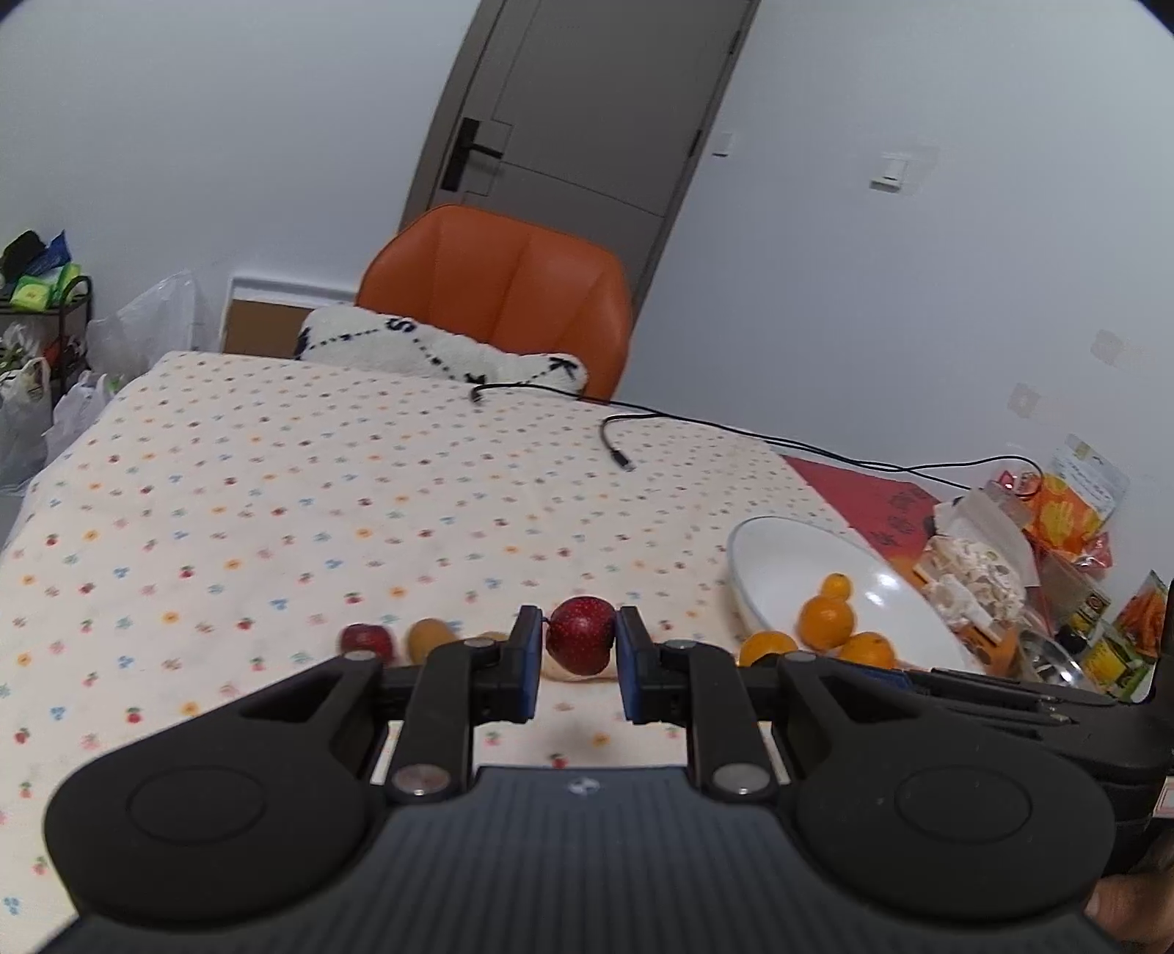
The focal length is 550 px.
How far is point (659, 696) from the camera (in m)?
0.101
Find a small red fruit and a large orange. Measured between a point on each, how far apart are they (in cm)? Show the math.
Small red fruit: pixel (580, 634), depth ≈ 14.9 cm
Large orange: pixel (825, 621), depth ≈ 31.3 cm
Gap in the image plane ≈ 15.8 cm
Depth gap = 31.3 - 14.9 = 16.4 cm
Straight-line distance = √(gap in the image plane² + depth gap²) = √(15.8² + 16.4²) = 22.8 cm
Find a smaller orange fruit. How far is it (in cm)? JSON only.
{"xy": [866, 647], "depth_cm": 28.9}
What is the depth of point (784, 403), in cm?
125.6
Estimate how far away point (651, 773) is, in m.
0.061
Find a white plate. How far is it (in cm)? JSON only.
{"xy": [780, 561], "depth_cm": 38.8}
